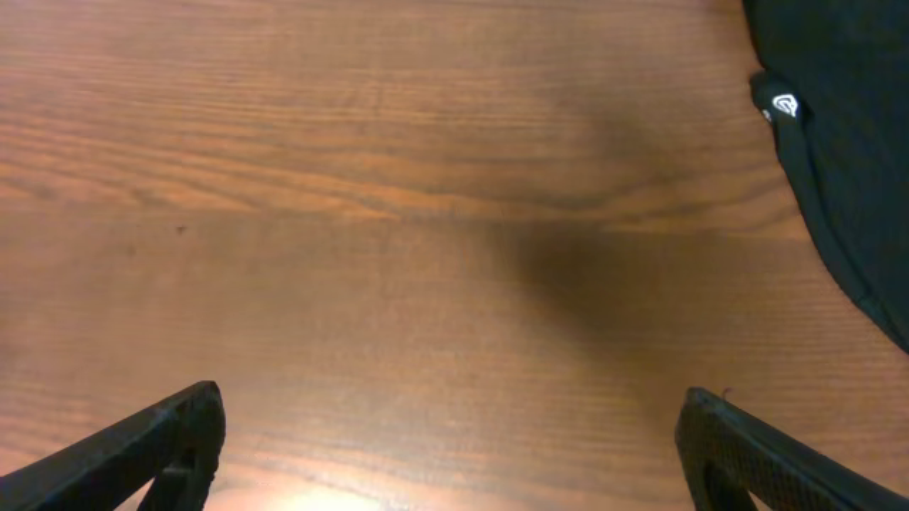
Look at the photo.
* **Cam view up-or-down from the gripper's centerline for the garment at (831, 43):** Up.
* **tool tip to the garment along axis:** 29 cm.
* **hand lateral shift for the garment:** Right: 27 cm.
